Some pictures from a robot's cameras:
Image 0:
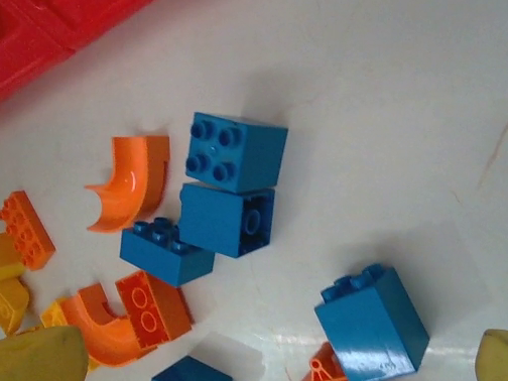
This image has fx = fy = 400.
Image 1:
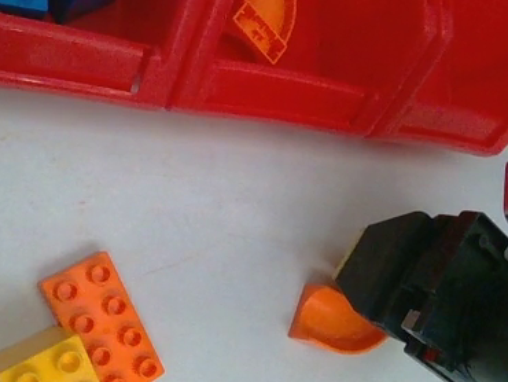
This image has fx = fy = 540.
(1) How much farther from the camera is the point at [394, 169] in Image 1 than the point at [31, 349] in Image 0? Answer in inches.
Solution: 10.9in
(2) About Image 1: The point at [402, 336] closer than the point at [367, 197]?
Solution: yes
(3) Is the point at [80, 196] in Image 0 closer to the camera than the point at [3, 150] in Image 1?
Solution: no
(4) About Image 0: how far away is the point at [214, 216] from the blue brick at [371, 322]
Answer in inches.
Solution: approx. 3.5in
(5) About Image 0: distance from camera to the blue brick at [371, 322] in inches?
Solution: approx. 6.3in
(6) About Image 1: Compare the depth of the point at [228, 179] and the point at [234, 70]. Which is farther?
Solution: the point at [228, 179]
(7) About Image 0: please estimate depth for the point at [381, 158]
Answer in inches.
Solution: approx. 7.2in
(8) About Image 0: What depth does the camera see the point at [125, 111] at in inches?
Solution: approx. 10.7in
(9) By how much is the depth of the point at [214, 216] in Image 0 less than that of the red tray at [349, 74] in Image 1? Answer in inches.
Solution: 4.1in
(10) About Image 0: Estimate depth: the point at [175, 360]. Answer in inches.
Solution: approx. 10.7in
